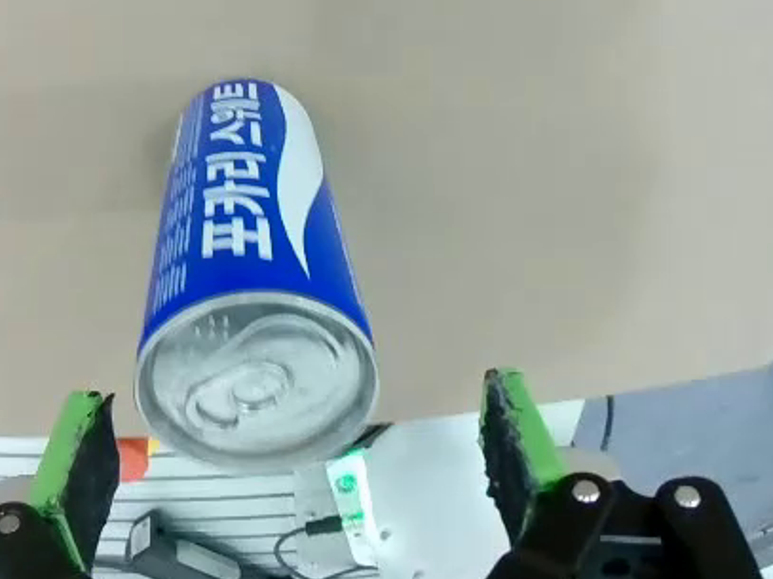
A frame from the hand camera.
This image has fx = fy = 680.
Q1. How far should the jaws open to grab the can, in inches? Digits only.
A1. 1.8

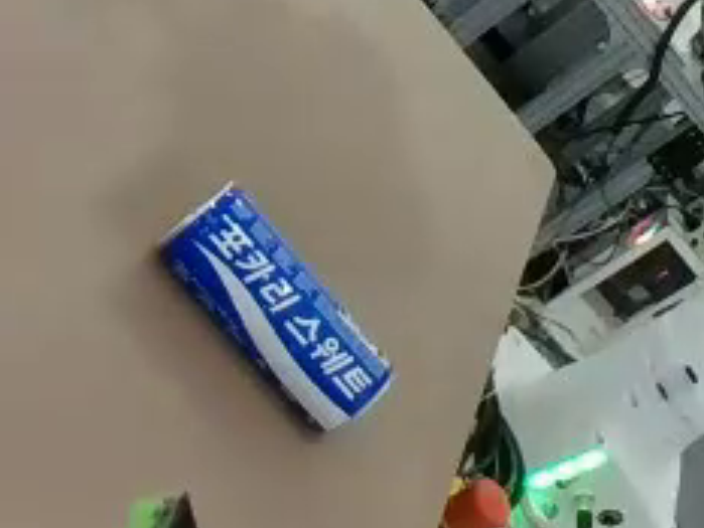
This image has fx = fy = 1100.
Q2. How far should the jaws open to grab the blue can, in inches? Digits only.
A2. 1.9

